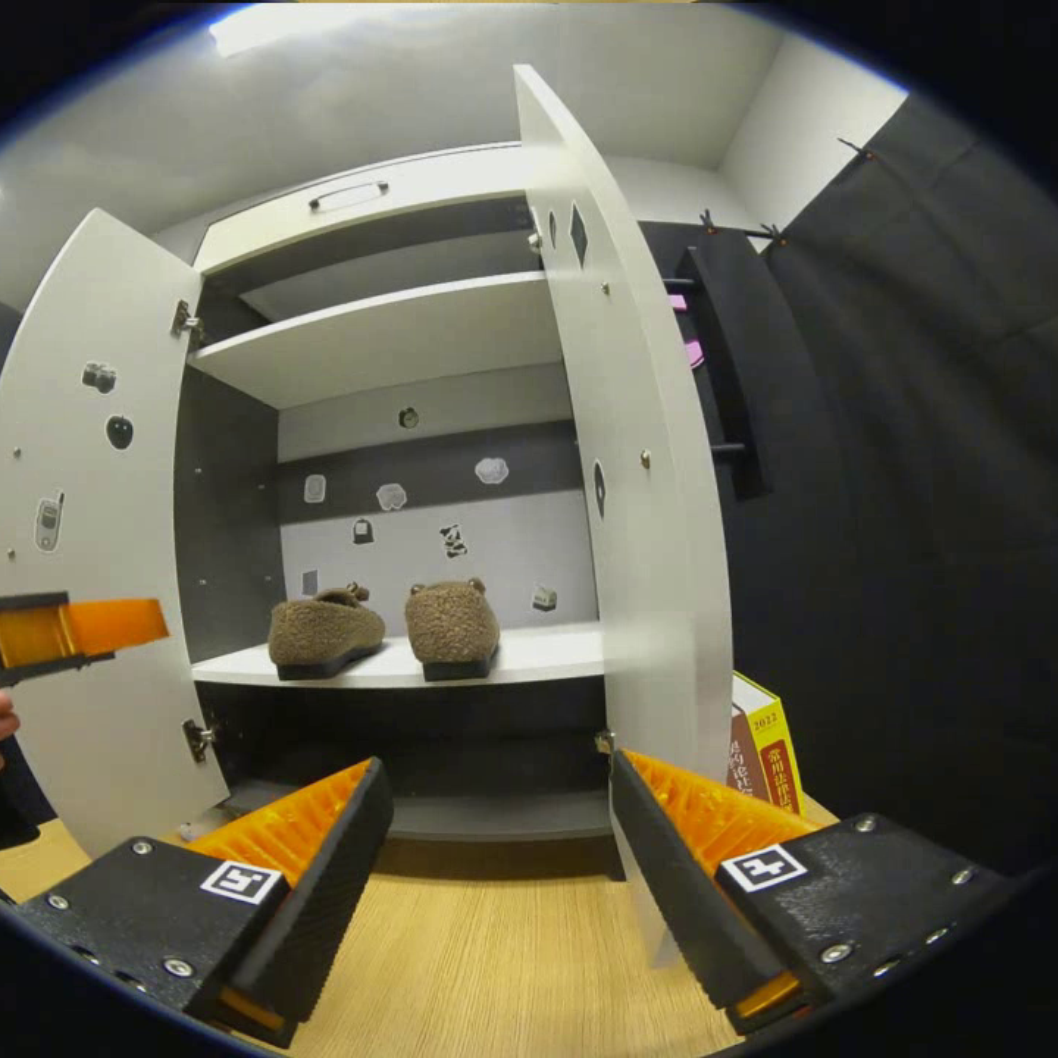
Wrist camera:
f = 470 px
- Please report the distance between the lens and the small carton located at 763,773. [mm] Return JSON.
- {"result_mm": 386}
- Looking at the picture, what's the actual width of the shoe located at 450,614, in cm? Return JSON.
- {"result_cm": 7.2}
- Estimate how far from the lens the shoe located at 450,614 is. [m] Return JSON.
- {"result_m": 0.365}
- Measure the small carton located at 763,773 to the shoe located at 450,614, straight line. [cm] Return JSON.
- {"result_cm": 40.0}
